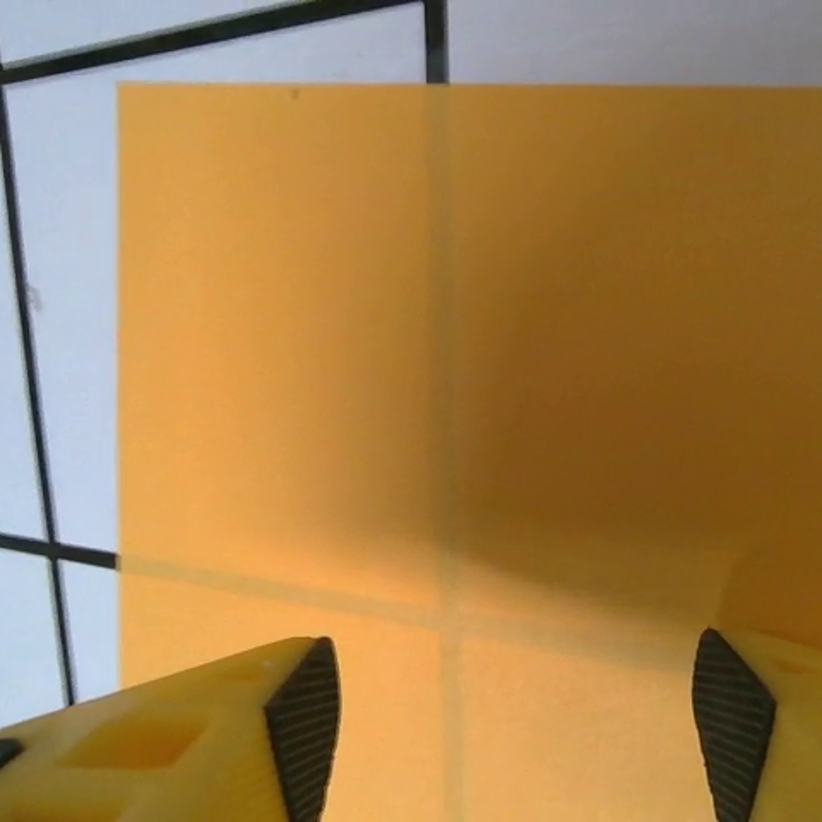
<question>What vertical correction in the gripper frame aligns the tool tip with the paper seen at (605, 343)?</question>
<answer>Move the gripper 1.5 inches up.</answer>
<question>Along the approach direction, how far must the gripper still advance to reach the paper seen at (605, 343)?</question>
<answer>Roughly 1.0 inches ahead of the tips.</answer>
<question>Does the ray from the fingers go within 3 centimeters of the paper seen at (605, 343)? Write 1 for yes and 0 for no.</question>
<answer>0</answer>
